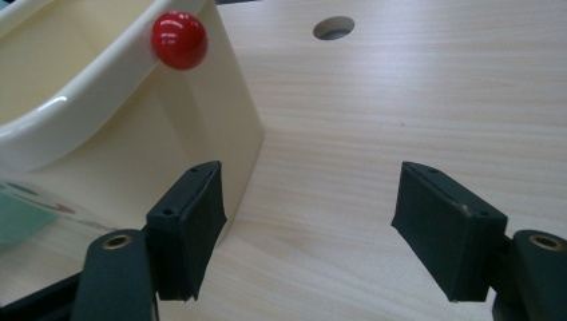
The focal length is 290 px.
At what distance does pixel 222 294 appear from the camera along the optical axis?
0.202 m

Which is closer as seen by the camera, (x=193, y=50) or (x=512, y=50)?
(x=193, y=50)

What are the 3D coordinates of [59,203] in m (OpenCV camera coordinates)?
(-0.126, 0.025, 0.163)

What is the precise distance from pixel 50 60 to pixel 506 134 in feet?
1.162

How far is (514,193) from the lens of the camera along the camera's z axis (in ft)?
0.623

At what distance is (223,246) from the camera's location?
0.730 ft

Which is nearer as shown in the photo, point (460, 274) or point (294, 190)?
point (460, 274)

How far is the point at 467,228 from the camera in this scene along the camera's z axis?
6.9 centimetres

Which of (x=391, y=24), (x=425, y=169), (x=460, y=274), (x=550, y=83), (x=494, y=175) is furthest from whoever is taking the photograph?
(x=391, y=24)

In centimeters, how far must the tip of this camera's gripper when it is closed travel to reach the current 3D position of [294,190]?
12.3

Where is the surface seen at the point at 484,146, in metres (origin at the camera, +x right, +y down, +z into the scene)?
(0.149, -0.010, 0.213)

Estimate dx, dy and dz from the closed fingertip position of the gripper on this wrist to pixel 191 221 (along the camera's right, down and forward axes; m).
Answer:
(-0.032, 0.009, -0.040)

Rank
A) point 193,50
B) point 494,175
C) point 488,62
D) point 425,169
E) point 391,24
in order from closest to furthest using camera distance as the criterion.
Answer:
point 425,169 < point 193,50 < point 494,175 < point 488,62 < point 391,24

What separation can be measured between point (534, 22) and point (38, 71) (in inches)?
16.90

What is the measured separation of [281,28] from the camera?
379 millimetres

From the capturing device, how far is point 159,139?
15.1 centimetres

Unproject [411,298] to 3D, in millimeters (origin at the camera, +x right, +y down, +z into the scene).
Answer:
(76, 82, 172)

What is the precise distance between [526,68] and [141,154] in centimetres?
30.2

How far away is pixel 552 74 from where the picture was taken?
234 mm

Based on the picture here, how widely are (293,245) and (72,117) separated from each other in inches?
6.05

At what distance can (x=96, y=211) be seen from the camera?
6.02 inches

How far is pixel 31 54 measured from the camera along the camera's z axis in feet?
0.710

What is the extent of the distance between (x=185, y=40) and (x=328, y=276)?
0.528 ft

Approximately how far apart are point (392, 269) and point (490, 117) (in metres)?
0.145

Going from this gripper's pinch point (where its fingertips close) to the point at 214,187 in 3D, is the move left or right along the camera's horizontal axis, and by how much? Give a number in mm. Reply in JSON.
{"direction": "left", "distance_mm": 30}

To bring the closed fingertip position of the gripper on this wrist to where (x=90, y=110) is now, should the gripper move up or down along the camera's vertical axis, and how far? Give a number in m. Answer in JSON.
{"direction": "up", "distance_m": 0.026}
